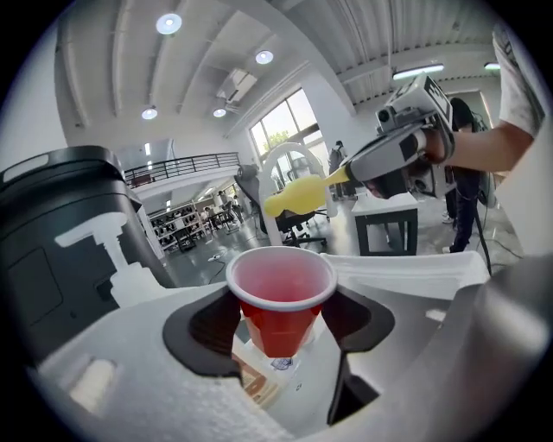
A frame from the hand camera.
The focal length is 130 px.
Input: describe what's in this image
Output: A wide fisheye view from a gripper shows a red cup between dark fingers, with a white pump dispenser on the left, a person holding a handheld device with a yellow tip on the right, and a large bright room with tall windows behind.
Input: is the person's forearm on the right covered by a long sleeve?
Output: No, the forearm is bare.
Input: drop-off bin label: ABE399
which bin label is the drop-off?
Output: ABE399
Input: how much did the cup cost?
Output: Can't tell from the photo
Input: What is the distance between the camera and the surface at 293,135 (m)?
Output: about 4.42m
Input: From the camera, how far is the red cup seen at 281,293 (m)?
Output: about 0.11m
Input: Under 9m from the camera, the surface at 221,160?
Output: yes
